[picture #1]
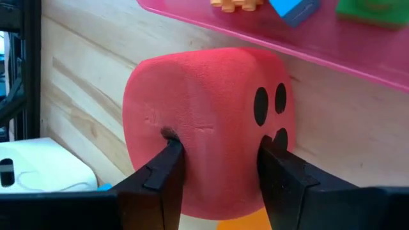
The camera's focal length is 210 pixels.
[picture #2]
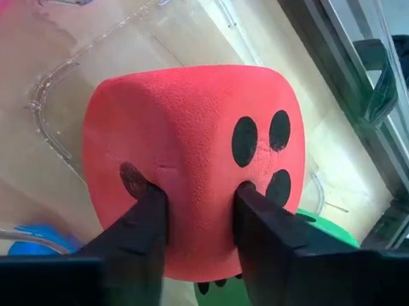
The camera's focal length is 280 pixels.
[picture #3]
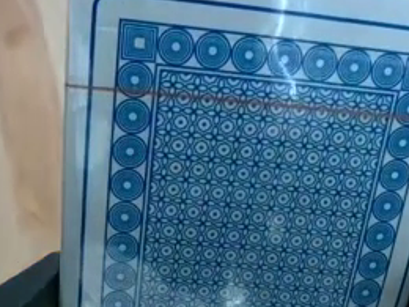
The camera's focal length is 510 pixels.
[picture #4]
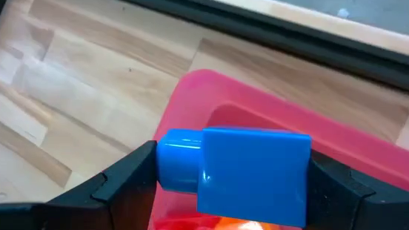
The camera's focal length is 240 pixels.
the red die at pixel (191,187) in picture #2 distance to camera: 8.8 cm.
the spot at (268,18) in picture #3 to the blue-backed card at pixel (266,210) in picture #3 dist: 3.1 cm.
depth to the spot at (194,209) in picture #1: 9.2 cm.
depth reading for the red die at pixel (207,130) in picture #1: 8.1 cm.
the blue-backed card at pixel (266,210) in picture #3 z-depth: 8.7 cm.
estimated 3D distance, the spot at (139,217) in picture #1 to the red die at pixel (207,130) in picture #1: 4.2 cm.
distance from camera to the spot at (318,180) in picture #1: 6.4 cm.
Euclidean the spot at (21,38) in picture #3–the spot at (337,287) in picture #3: 34.8 cm.
